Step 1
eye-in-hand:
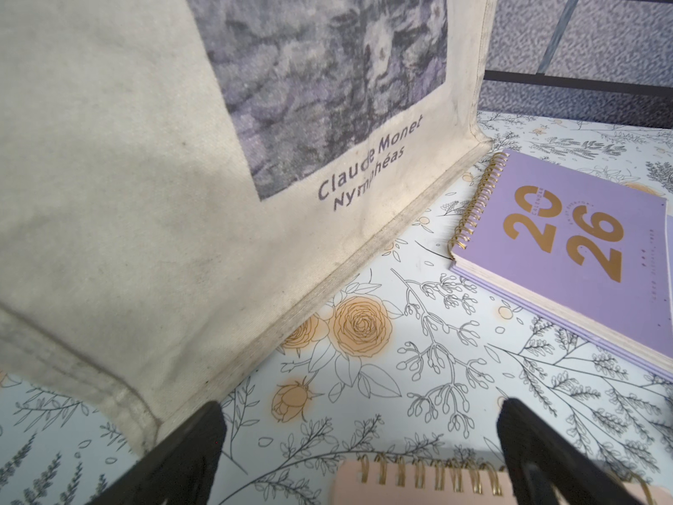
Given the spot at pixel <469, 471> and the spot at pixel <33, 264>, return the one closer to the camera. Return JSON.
{"value": "spot at pixel <33, 264>"}
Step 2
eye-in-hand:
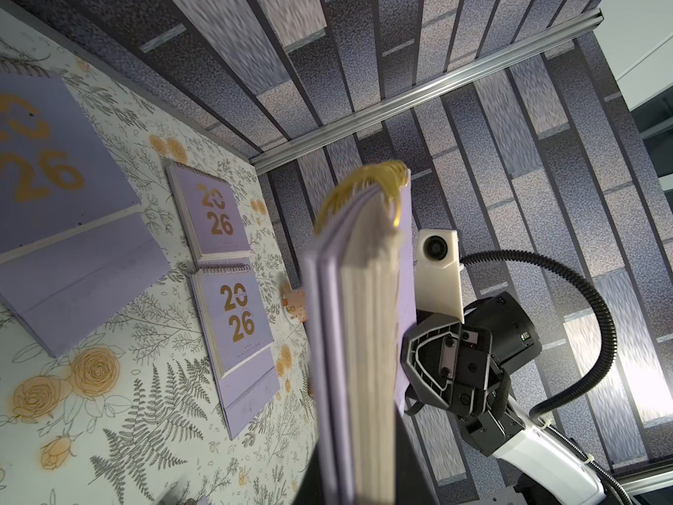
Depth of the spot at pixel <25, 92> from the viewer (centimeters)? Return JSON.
{"value_cm": 27.3}
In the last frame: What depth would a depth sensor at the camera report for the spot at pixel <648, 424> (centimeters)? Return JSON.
{"value_cm": 62.9}
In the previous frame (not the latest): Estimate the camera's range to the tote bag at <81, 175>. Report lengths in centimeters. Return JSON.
{"value_cm": 8.6}
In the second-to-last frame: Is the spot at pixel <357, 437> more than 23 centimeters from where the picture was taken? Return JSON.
{"value": false}
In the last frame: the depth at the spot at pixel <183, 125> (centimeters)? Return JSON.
{"value_cm": 51.5}
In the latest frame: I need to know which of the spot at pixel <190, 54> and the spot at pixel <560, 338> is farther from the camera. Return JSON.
{"value": "spot at pixel <560, 338>"}
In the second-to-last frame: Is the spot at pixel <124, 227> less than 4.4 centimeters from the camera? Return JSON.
{"value": false}
